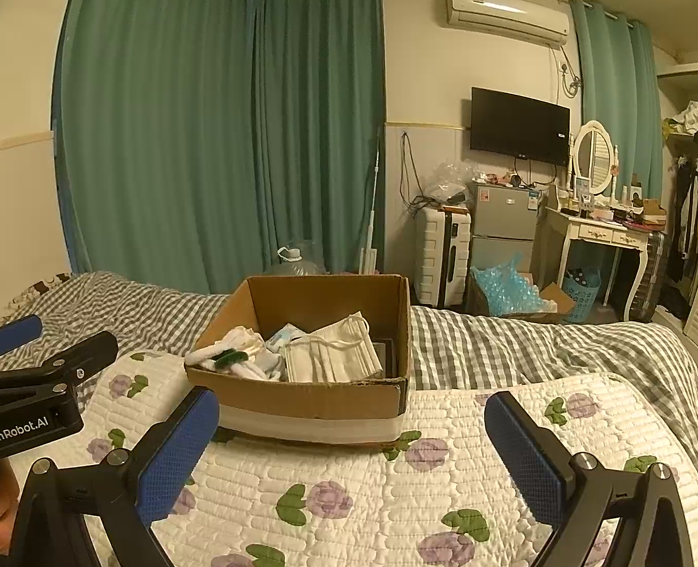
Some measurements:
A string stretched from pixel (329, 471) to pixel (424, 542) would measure twelve centimetres.
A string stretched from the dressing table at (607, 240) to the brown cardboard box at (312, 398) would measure two hundred three centimetres.
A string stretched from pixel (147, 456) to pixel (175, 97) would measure one hundred sixty-four centimetres.
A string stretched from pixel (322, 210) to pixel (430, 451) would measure two hundred four centimetres.
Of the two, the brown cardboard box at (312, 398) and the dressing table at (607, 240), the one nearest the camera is the brown cardboard box.
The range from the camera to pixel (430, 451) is twenty-nine centimetres.
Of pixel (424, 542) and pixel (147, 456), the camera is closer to pixel (147, 456).
